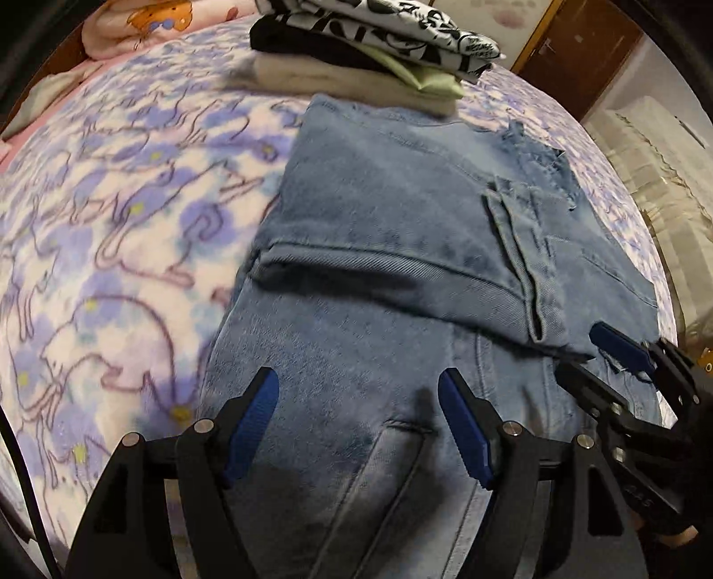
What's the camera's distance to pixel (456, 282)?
6.0 inches.

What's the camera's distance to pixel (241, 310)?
5.4 inches.

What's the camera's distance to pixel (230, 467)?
2.5 inches.

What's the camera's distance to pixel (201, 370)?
4.7 inches.

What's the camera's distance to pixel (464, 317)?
6.2 inches.

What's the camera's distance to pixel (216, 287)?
5.6 inches.

